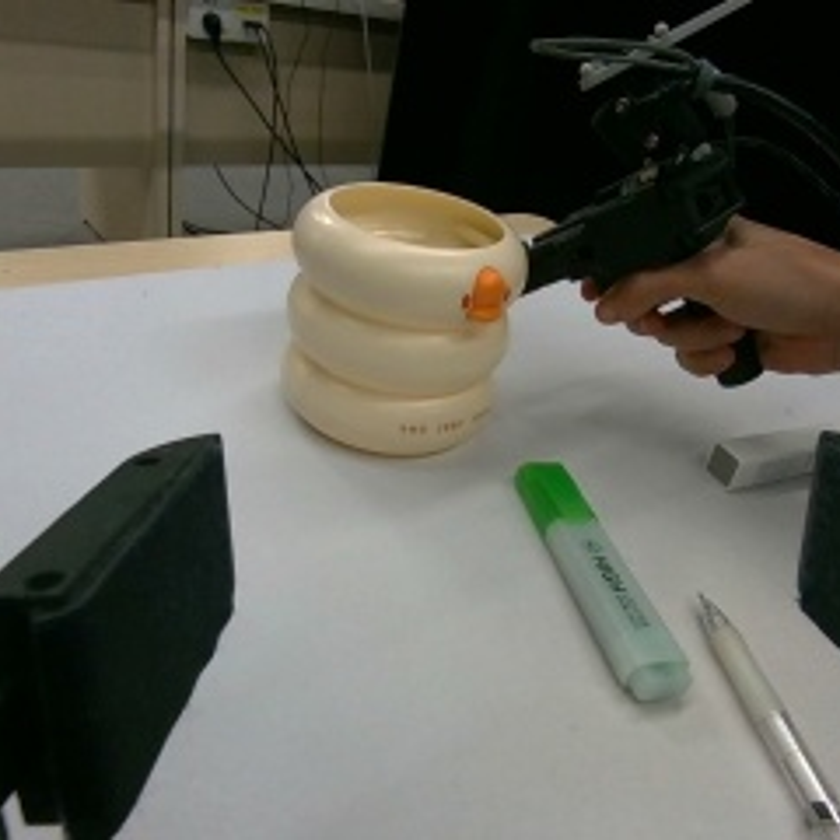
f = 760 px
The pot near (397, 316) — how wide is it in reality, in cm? 9.6 cm
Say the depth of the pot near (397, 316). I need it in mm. 302 mm
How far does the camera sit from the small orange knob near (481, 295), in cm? 30.3 cm
